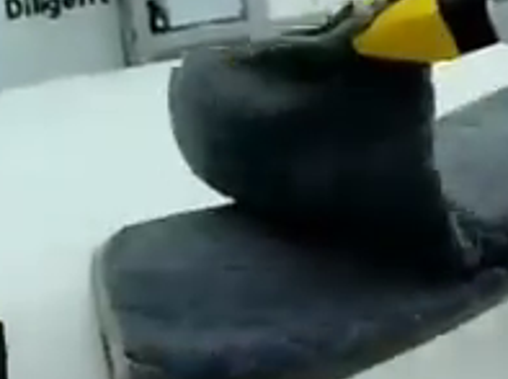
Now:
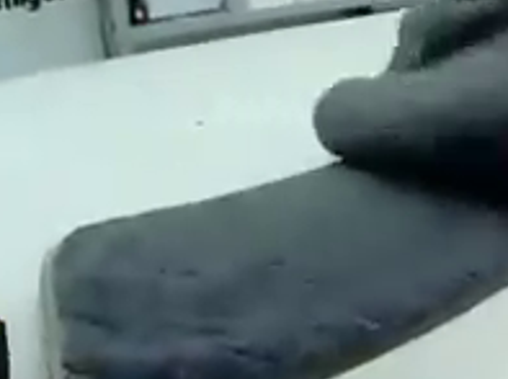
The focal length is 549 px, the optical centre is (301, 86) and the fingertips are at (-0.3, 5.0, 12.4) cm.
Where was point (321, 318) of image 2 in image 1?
[365, 309]
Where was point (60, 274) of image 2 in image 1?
[110, 269]
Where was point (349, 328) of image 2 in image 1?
[392, 319]
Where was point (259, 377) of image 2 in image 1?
[312, 363]
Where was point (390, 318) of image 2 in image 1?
[429, 310]
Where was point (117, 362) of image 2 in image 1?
[172, 350]
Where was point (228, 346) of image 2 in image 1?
[280, 335]
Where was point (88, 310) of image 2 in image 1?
[140, 302]
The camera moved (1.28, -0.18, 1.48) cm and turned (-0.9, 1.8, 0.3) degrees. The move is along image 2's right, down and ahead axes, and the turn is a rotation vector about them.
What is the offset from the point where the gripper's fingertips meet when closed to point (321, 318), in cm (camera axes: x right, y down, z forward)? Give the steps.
Same point in image 1: (365, 309)
Lens distortion: too large to triangulate
Estimated depth: about 20.6 cm
Right of the camera: about 0.8 cm
Down from the camera: about 9.3 cm
From the fingertips = (right, down, depth) - fingertips = (0.8, 9.3, 20.6) - (-0.3, 5.0, 12.4) = (1.1, 4.3, 8.2) cm
Would closing now pinch that exact spot? no
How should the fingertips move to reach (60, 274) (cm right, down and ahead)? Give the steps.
Same point in image 1: (110, 269)
Lens distortion: too large to triangulate
Estimated depth: about 24.3 cm
Right of the camera: about -12.0 cm
Down from the camera: about 9.4 cm
From the fingertips = (right, down, depth) - fingertips = (-12.0, 9.4, 24.3) - (-0.3, 5.0, 12.4) = (-11.7, 4.4, 11.9) cm
Would closing now pinch that exact spot? no
